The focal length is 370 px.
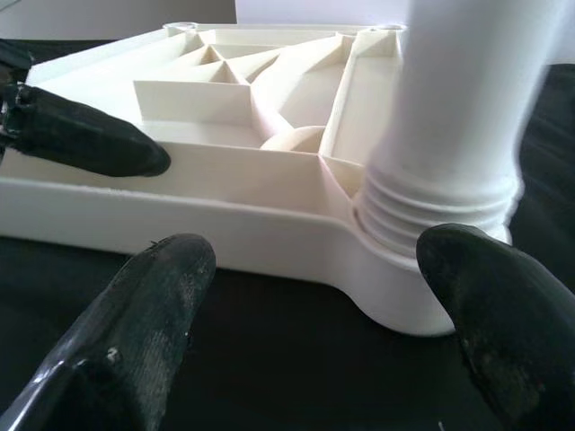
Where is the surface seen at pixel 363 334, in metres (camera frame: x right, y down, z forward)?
(0.032, 0.053, 0.156)

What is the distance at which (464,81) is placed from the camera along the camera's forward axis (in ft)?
0.313

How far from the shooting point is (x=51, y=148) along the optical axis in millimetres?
165

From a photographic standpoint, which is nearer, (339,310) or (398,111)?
(398,111)

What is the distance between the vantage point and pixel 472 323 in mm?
73

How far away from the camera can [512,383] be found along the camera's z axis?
0.206ft

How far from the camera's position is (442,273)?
3.39 inches

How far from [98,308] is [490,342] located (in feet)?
0.234

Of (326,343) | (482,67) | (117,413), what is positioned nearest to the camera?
(117,413)

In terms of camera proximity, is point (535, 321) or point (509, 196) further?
point (509, 196)

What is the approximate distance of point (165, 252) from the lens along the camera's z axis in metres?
0.081

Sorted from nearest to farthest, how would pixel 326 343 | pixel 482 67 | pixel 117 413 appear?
pixel 117 413, pixel 482 67, pixel 326 343

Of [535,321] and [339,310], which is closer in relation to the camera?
[535,321]

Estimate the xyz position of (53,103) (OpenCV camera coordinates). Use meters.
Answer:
(-0.105, -0.048, 0.162)

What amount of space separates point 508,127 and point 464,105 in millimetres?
17

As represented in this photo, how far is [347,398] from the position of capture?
0.133m

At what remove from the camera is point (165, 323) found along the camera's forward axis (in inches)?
2.68

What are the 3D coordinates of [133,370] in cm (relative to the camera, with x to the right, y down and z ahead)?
(-2.5, 2.6, 5.8)

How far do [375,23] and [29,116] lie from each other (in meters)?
0.428

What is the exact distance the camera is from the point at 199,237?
0.325ft

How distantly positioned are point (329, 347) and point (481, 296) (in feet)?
0.300

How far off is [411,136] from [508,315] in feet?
0.207

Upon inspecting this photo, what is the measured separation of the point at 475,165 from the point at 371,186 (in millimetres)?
33
